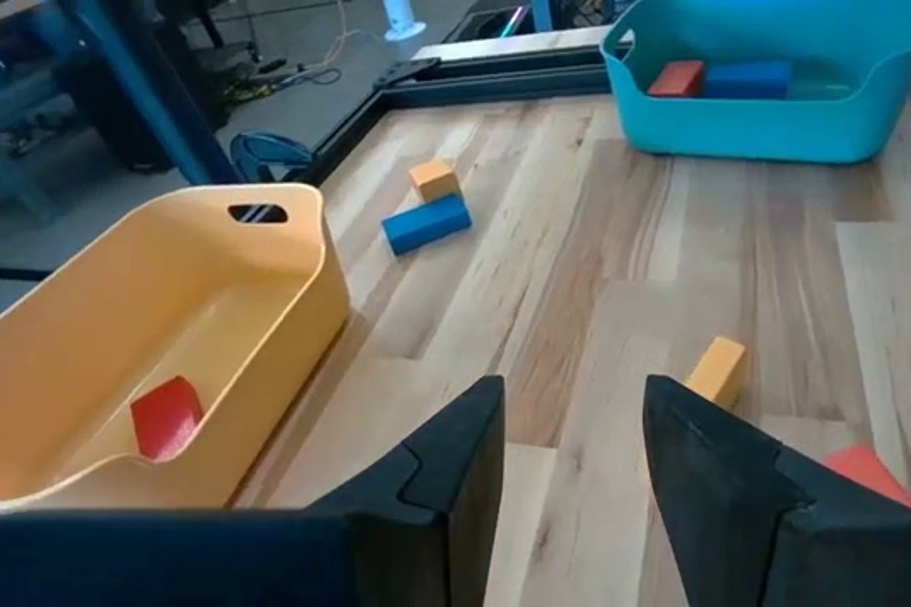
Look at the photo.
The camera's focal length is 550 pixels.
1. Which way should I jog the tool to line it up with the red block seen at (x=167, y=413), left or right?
left
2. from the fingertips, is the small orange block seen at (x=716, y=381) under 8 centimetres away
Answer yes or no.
no
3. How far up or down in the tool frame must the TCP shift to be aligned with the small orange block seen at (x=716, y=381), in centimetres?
5.1 centimetres down
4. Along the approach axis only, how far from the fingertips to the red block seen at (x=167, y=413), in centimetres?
16.0 centimetres
